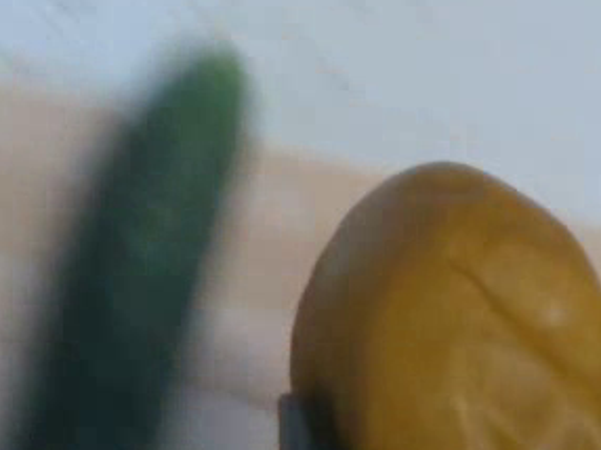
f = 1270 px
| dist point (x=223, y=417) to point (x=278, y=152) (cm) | 8 |
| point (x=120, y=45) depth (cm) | 36 |
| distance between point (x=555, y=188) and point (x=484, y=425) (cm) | 21 |
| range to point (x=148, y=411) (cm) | 30 |
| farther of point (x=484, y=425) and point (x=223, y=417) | point (x=223, y=417) |
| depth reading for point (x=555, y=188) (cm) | 36 |
